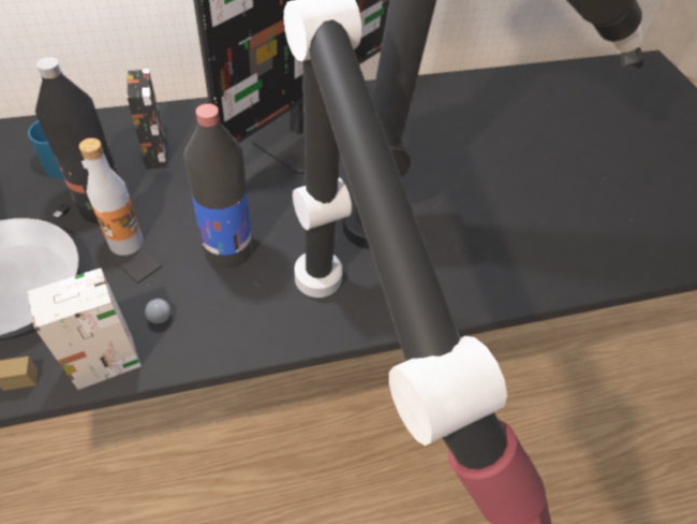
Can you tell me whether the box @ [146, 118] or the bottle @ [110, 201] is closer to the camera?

bottle

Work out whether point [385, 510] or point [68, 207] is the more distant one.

point [385, 510]

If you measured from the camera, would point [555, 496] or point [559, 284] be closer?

point [559, 284]

